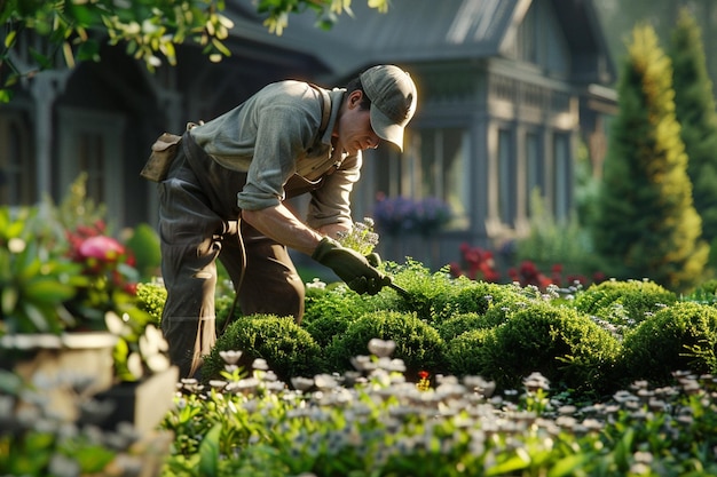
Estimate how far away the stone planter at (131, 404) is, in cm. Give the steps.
Edge pixels: (94, 397), (177, 369)
Physical span ≈ 25.9 cm
Span in pixels = sqrt((177 - 94)^2 + (397 - 369)^2) = 88 px
Focal length ≈ 1130 px
Depth = focal length * physical span / span in pixels = 1130 * 25.9 / 88 = 332.6 cm
